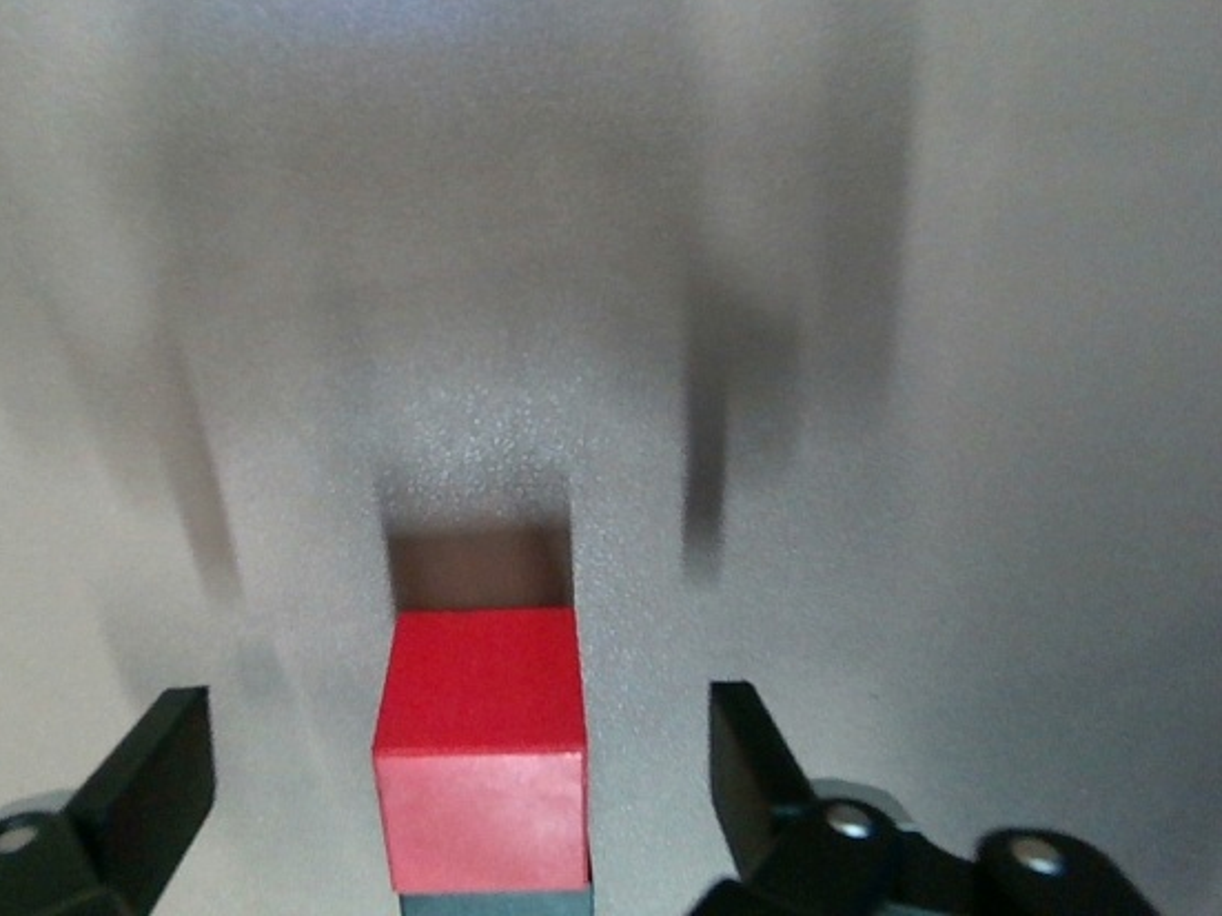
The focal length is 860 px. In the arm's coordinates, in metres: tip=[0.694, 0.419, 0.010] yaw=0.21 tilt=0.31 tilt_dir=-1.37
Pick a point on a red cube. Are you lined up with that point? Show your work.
Red cube: pixel (480, 741)
Spot straight below the gripper: (460, 699)
Offset right in the picture ≈ 0.004 m
Offset up in the picture ≈ 0.014 m (measured parallel to the ground, though from here the point appears below the landing spot)
Picture right, in the arm's axes = (cos(yaw), sin(yaw)) = (cos(0.21), sin(0.21)) = (0.978, 0.208)
Picture up, in the arm's axes = (-sin(yaw), cos(yaw)) = (-0.208, 0.978)
Move = offset right × picture right + offset up × picture up = 0.004 × (0.978, 0.208) + 0.014 × (-0.208, 0.978) = (0.001, 0.015) m
Goal = tip + move = (0.694, 0.419) + (0.001, 0.015) = (0.695, 0.434) m
Length of the move = √(0.001² + 0.015²) = 0.015 m
Lined up (within 0.02 m)? 0.015 < 0.02, so yes
